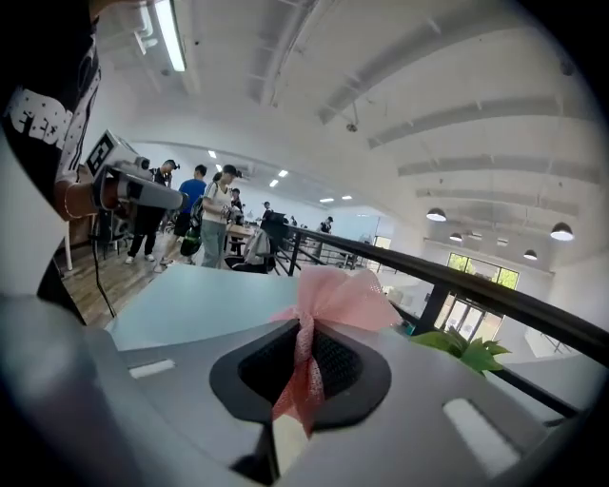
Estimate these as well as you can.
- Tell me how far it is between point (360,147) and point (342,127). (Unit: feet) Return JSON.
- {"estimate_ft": 3.1}
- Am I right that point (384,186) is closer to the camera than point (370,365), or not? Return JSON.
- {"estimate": false}
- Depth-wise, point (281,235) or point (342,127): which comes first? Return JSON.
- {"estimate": "point (281,235)"}
